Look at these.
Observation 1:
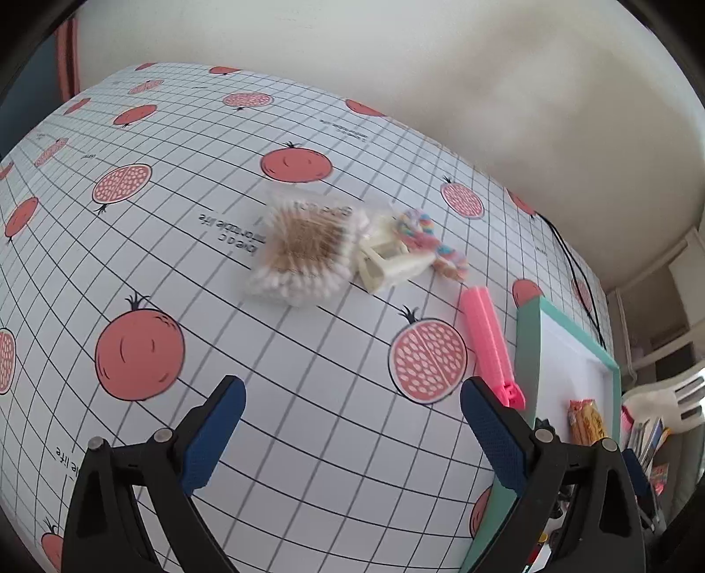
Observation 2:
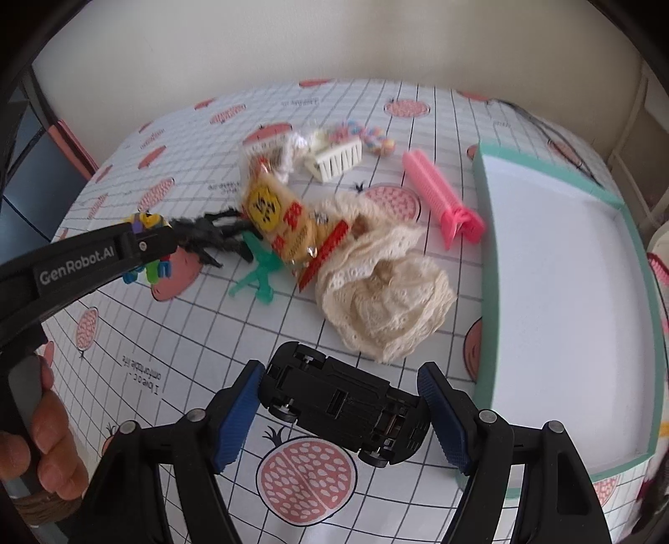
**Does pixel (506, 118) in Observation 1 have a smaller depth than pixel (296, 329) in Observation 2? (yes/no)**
no

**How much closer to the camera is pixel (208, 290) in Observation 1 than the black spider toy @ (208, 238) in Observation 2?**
3.8 centimeters

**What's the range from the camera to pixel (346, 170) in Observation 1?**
25.5 centimeters

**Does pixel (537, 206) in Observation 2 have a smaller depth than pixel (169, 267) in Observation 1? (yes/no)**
no

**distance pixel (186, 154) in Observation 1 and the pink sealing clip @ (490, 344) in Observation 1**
32.9 centimeters

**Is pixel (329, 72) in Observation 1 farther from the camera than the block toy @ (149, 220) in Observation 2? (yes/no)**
yes

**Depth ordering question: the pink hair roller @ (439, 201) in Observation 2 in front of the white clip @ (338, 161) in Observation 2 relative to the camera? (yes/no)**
yes

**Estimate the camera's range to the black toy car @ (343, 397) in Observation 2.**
10.0 centimeters

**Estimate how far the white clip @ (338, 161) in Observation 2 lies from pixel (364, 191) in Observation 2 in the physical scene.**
3.8 centimeters

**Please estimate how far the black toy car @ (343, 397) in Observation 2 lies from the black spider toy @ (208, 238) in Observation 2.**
17.8 centimeters

